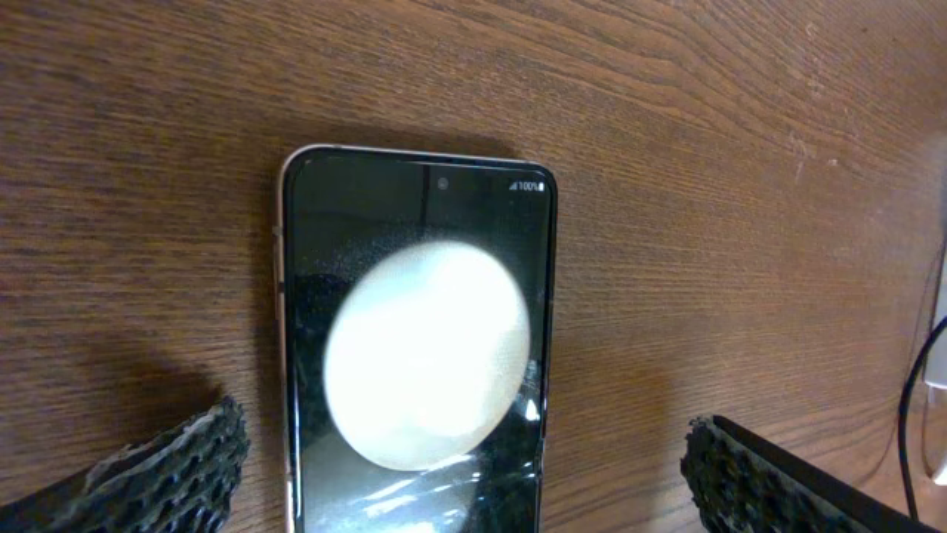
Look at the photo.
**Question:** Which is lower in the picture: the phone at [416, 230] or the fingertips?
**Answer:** The fingertips

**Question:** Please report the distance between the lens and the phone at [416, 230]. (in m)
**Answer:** Around 0.11 meters

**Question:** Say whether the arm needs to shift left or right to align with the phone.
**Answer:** Left

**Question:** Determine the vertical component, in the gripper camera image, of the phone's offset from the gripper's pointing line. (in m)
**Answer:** Up by 0.03 meters

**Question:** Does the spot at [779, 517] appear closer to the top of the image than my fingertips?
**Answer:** No

